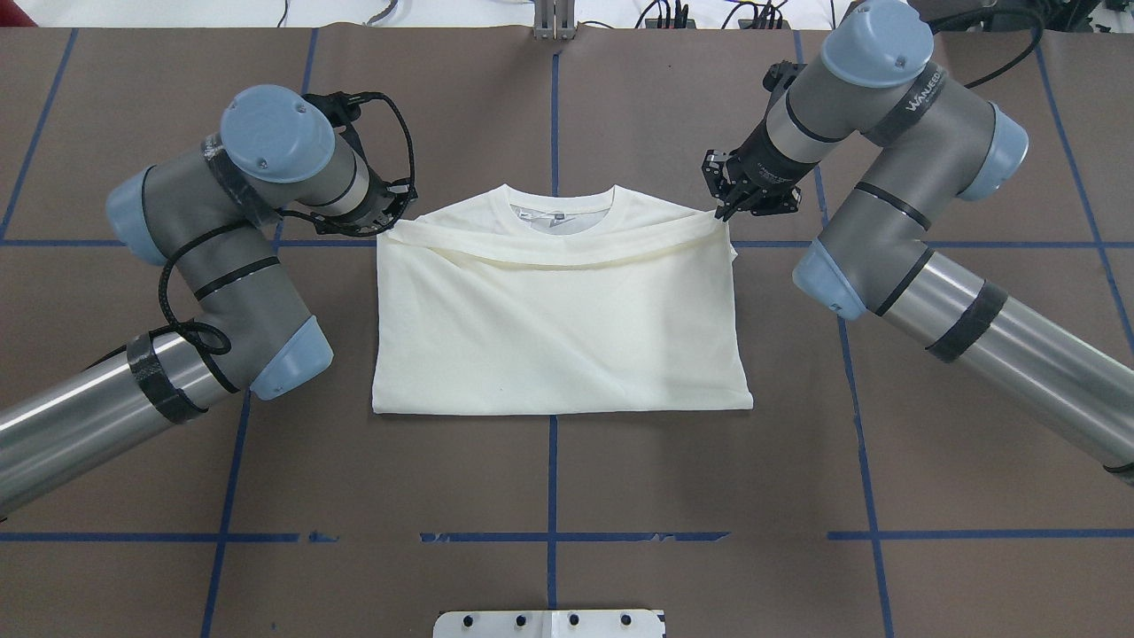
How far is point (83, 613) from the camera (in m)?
0.716
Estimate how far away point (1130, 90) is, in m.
1.009
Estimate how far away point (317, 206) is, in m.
0.599
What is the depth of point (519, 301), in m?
0.851
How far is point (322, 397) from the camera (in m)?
0.818
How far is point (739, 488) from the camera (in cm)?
78.5
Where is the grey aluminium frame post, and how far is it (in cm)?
(554, 19), 98.9 cm
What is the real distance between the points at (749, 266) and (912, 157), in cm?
36.2
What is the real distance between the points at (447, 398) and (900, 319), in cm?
52.4
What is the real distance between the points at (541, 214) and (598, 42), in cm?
34.3
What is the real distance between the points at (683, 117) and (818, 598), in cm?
70.4
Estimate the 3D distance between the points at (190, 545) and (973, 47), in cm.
137.2
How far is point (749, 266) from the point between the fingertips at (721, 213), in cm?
11.1
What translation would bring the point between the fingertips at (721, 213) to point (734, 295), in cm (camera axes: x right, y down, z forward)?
2.3, 10.8, 2.0
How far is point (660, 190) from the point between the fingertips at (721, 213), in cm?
14.1
